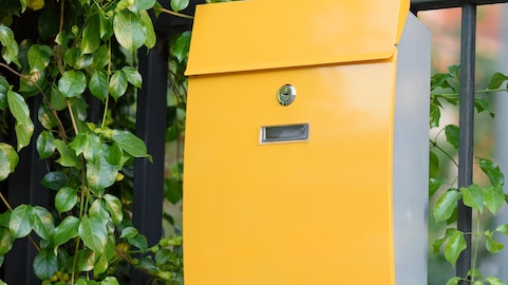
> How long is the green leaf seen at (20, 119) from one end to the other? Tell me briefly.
0.05 m.
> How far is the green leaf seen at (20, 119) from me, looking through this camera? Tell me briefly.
About 1.64 m from the camera.
